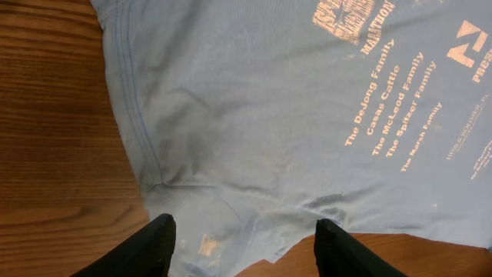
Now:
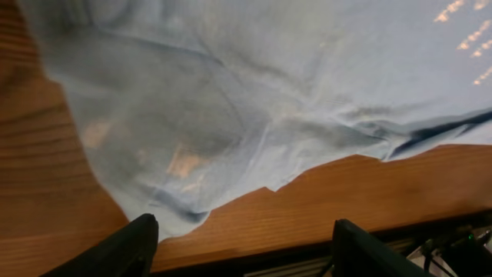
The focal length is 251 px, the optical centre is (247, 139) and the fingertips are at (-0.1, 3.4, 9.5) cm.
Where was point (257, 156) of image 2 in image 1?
[252, 238]
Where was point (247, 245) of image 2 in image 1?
out of view
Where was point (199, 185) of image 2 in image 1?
[218, 261]
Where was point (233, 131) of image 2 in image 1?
[235, 223]
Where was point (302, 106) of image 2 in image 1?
[276, 204]
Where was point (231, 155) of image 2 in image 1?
[235, 239]
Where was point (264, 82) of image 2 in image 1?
[249, 194]
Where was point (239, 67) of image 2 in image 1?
[232, 189]
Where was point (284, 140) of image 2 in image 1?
[268, 226]
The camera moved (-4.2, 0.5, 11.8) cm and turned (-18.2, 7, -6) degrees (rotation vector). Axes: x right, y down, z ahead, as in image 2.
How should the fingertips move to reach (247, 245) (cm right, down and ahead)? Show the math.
In image 1: out of view, so can't triangulate
Depth by eye: about 26.4 cm
Right of the camera = (x - centre x) * depth / focal length = (247 - 247) * 26.4 / 251 = 0.0 cm
Down from the camera = (y - centre y) * depth / focal length = (245 - 139) * 26.4 / 251 = 11.1 cm
From the fingertips = (right, down, depth) - fingertips = (0.0, 11.1, 26.4) - (-0.1, 3.4, 9.5) = (0.1, 7.7, 16.9) cm
Between the fingers? no
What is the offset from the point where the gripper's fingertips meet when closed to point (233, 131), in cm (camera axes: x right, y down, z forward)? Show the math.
In image 1: (235, 223)
Lens distortion: small
With the camera's turn undone = (235, 223) rotated by (18.2, -7, 6) degrees = (201, 138)
Disparity in x = 201 - 233 = -32 px
Pixels from centre = 201 - 247 = -46 px
Depth = (focal length * move right - pixels from centre * move ahead) / disparity = (251 * (-4.2) - (-46) * 11.8) / (-32) = (-1054.2 - (-542.8)) / (-32) = -511.4 / (-32) = 16.0 cm
Right of the camera = (x - centre x) * depth / focal length = (233 - 247) * 16.0 / 251 = -0.9 cm
Down from the camera = (y - centre y) * depth / focal length = (131 - 139) * 16.0 / 251 = -0.5 cm
From the fingertips = (right, down, depth) - fingertips = (-0.9, -0.5, 16.0) - (-0.1, 3.4, 9.5) = (-0.8, -3.9, 6.5) cm
Between the fingers? no
